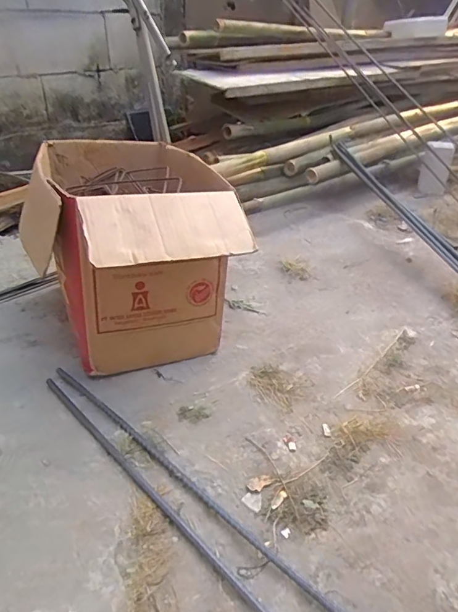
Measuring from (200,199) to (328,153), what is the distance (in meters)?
1.10

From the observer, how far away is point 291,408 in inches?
29.41

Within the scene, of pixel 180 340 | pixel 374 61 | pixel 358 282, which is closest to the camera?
pixel 180 340

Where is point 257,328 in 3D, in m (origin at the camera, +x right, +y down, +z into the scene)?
(0.062, 0.049, 0.937)

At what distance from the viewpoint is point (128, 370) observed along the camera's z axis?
0.80 metres

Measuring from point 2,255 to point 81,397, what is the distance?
2.065 ft

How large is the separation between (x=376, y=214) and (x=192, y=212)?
1085 mm

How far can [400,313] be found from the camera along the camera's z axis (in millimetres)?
1010

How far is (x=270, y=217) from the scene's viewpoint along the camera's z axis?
1.52m

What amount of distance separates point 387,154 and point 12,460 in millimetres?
1748

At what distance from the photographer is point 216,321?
2.698 feet

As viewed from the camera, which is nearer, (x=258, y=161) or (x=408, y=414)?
(x=408, y=414)

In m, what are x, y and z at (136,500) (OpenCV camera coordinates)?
(-0.125, 0.261, 0.584)

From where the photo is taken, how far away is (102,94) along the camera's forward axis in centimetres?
173.7

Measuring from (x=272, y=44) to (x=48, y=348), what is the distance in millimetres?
1589

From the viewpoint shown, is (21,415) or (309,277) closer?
(21,415)

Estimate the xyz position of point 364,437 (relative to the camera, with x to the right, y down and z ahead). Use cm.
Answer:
(21.8, 21.1, 69.8)

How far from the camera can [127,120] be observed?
6.080 ft

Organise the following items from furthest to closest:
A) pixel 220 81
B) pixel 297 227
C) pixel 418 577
pixel 220 81 → pixel 297 227 → pixel 418 577

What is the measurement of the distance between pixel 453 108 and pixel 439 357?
2107mm

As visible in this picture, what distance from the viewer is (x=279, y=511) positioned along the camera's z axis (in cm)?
58.7

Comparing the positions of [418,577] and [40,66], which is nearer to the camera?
[418,577]

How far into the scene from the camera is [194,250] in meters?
0.62
